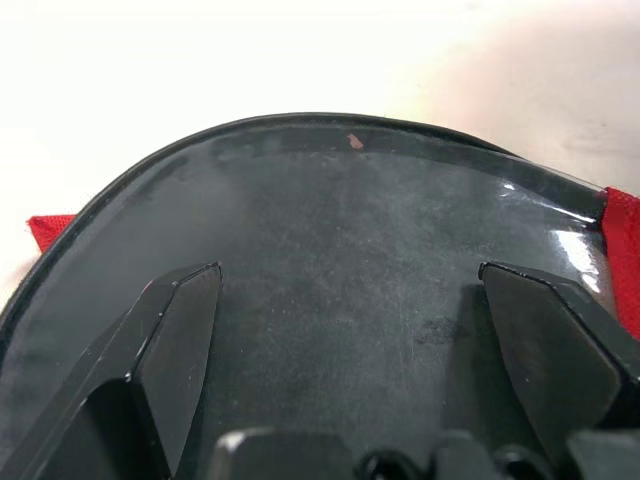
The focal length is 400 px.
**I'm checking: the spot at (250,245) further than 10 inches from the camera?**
No

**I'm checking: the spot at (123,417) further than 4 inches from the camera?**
No

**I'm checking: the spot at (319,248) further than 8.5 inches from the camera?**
No

